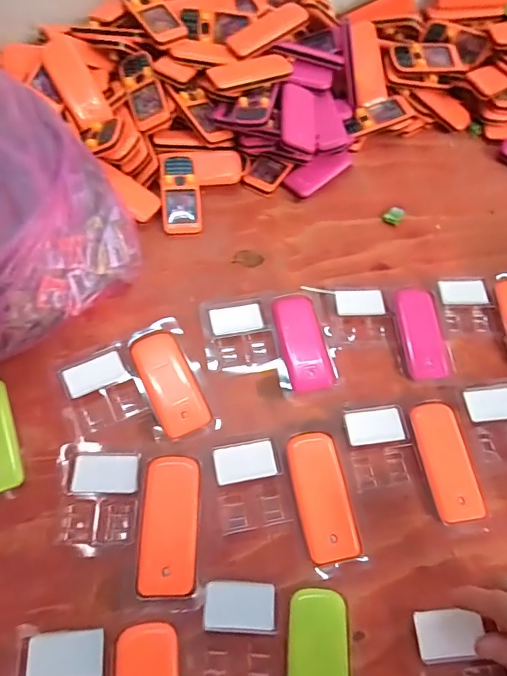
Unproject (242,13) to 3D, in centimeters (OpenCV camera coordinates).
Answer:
(-1.4, -42.9, 58.2)

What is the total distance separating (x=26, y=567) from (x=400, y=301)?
43.1cm

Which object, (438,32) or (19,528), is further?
(438,32)

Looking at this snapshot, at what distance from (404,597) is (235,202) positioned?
1.499ft

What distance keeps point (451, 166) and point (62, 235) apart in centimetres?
52.6

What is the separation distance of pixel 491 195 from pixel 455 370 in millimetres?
300

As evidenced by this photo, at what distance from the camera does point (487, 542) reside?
0.386m

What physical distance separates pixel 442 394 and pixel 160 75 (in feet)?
1.633

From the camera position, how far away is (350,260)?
1.741ft

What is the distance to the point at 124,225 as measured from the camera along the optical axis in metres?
0.477

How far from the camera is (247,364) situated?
44.2 centimetres

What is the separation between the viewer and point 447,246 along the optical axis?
553 millimetres

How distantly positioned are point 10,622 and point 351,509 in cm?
28.1

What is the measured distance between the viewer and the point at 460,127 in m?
0.652

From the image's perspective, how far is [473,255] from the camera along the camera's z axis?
54.2 cm

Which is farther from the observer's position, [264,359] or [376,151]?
[376,151]

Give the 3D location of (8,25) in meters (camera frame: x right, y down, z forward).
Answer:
(-0.353, -0.450, 0.633)

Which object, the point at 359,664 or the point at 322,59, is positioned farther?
the point at 322,59

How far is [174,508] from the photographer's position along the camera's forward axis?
1.215 feet

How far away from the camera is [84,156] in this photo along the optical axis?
17.51 inches

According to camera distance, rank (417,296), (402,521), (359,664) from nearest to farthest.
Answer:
(359,664) < (402,521) < (417,296)

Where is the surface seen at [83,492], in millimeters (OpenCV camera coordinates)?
(-145, 132, 376)

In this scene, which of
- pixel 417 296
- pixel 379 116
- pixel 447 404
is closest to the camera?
pixel 447 404
